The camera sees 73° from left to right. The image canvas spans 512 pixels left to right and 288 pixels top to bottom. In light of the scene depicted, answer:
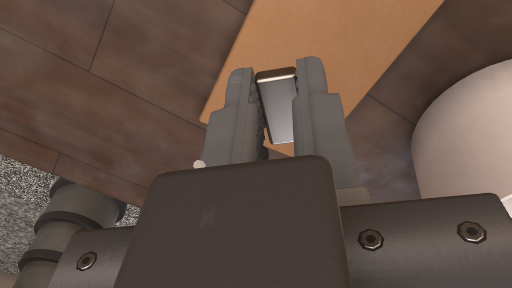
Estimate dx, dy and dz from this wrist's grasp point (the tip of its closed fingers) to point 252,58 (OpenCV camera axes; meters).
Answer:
(-0.013, -0.044, 0.123)

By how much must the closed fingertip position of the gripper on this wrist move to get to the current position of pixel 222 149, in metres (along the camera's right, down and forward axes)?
(-0.021, 0.026, -0.046)

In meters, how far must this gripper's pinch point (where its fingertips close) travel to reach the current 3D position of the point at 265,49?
0.127

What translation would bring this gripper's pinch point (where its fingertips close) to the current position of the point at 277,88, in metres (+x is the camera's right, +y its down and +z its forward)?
(-0.001, 0.001, -0.009)

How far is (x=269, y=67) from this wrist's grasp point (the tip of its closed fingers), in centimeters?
13.3

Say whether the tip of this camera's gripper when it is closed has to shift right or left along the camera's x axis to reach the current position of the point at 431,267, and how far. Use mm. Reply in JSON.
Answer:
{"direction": "right", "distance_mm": 20}

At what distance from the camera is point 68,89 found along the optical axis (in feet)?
1.043

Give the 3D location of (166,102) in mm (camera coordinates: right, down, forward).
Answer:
(-83, -38, 322)

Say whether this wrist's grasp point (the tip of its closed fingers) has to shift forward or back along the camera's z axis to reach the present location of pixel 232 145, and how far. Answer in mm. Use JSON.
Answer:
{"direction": "back", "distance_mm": 45}

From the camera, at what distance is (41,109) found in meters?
0.335

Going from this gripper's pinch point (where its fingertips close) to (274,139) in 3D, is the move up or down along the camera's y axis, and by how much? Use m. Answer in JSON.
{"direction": "down", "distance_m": 0.022}

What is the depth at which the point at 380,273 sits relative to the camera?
61 millimetres

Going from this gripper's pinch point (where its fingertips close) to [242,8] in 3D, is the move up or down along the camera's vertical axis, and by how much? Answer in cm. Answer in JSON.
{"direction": "up", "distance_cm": 7.7}

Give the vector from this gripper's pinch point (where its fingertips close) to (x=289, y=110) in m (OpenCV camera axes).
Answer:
(0.004, 0.010, -0.002)

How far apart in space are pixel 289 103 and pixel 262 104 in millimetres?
12

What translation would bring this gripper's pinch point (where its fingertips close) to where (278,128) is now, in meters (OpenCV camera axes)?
(0.000, 0.017, 0.005)

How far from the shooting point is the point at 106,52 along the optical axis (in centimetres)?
29.1

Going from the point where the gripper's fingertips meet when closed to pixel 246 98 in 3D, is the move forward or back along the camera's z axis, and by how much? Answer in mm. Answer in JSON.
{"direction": "back", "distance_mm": 25}

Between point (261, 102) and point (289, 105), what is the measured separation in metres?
0.012

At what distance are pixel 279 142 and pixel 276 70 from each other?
0.037m
